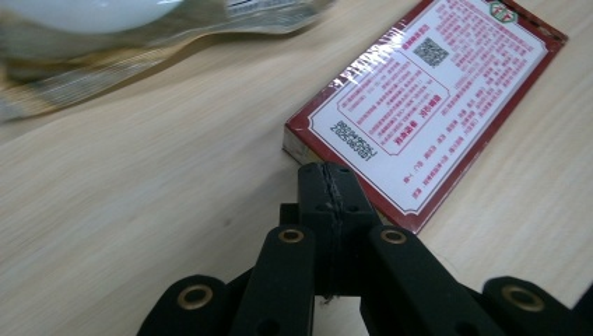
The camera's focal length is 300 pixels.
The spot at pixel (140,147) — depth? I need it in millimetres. 127 millimeters.
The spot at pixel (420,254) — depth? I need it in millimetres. 64 millimeters.
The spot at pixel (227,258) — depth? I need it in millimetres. 116 millimeters.
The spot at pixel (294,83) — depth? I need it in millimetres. 143 millimeters.
